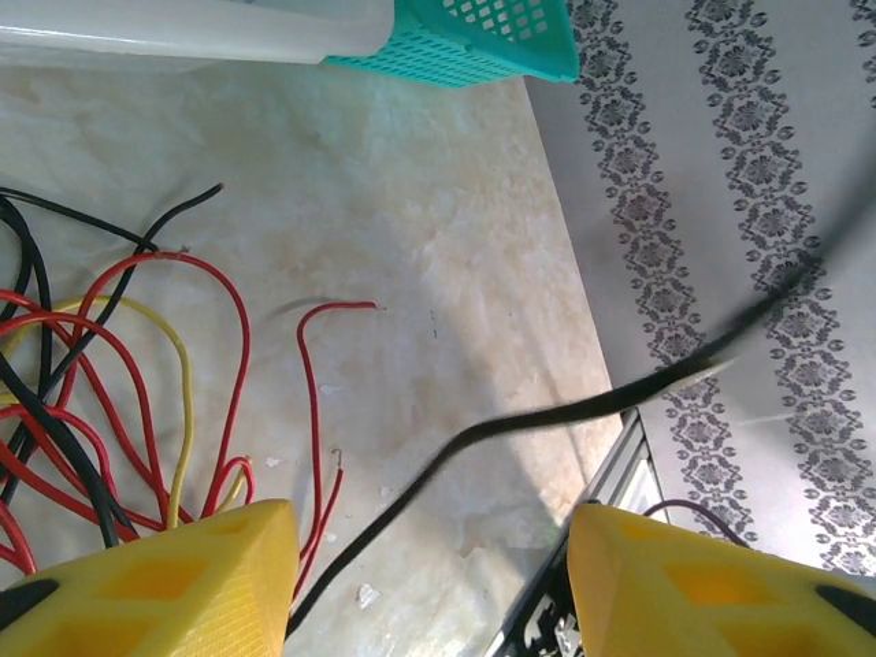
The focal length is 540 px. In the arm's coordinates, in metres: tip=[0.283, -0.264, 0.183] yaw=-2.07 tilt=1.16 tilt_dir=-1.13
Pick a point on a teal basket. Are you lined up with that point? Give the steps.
Teal basket: pixel (455, 44)
Where the gripper would land if it went straight down: (50, 533)
Gap right in the picture ≈ 0.092 m
Gap up in the picture ≈ 0.244 m
Picture right, in the arm's axes = (cos(yaw), sin(yaw)) = (cos(-2.07), sin(-2.07)) = (-0.479, -0.878)
Picture up, in the arm's axes = (-sin(yaw), cos(yaw)) = (0.878, -0.479)
Move = gap right × picture right + gap up × picture up = 0.092 × (-0.479, -0.878) + 0.244 × (0.878, -0.479) = (0.170, -0.198) m
Goal = tip + move = (0.283, -0.264) + (0.170, -0.198) = (0.453, -0.462) m
Distance to move = √(0.170² + (-0.198)²) = 0.261 m
Lined up (within 0.02 m)? 0.261 ≥ 0.02, so no
